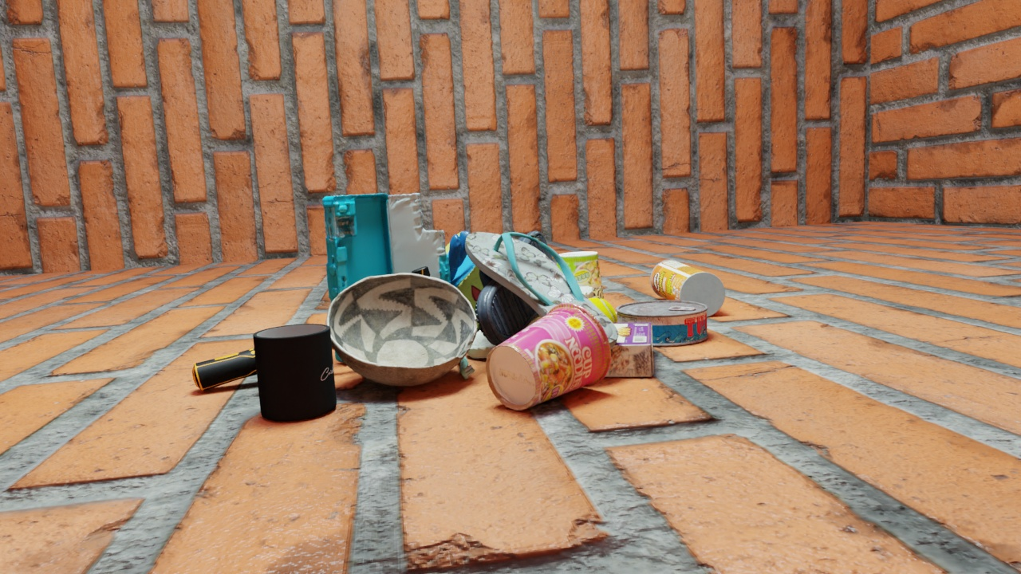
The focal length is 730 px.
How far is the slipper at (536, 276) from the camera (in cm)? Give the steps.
Edges: (476, 231), (614, 343)
True size across the view ≈ 21.9 cm
Size in the image = √((614 - 476)² + (343 - 231)²) = 178 px
Depth = focal length × true size / size in the image = 730 × 21.9 / 178 = 89.8 cm
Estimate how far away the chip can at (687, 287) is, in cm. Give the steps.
Edges: (652, 271), (724, 300)
True size across the view ≈ 13.6 cm
Size in the image = √((724 - 652)² + (300 - 271)²) = 78 px
Depth = focal length × true size / size in the image = 730 × 13.6 / 78 = 127.3 cm
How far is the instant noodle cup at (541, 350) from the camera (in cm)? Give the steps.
Edges: (488, 380), (606, 334)
True size across the view ≈ 13.4 cm
Size in the image = √((606 - 488)² + (380 - 334)²) = 127 px
Depth = focal length × true size / size in the image = 730 × 13.4 / 127 = 77.0 cm
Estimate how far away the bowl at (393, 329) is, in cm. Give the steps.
Edges: (327, 324), (477, 324)
True size across the view ≈ 18.2 cm
Size in the image = 477 - 327 = 150 px
Depth = focal length × true size / size in the image = 730 × 18.2 / 150 = 88.6 cm
